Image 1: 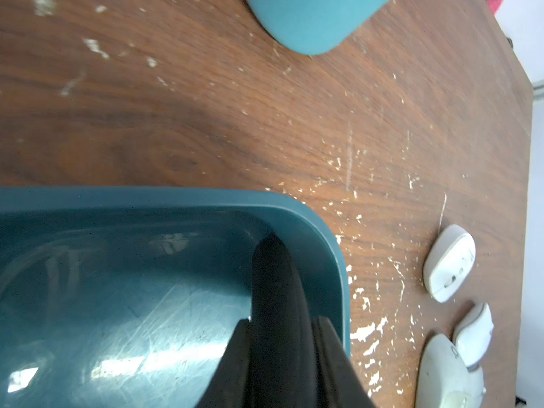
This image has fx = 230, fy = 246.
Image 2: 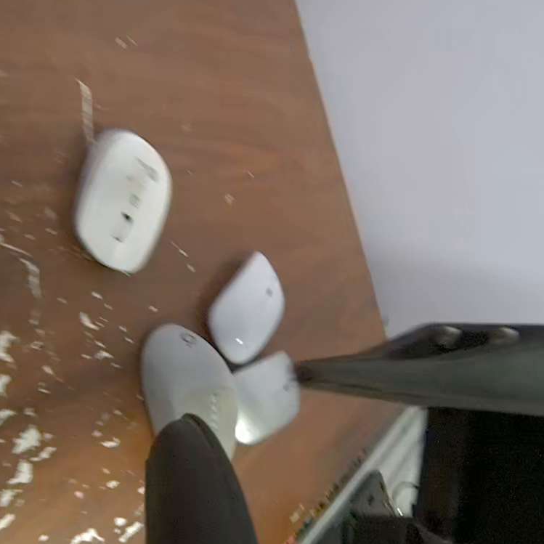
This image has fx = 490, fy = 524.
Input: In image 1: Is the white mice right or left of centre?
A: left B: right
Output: B: right
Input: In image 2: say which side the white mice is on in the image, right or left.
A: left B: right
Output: A: left
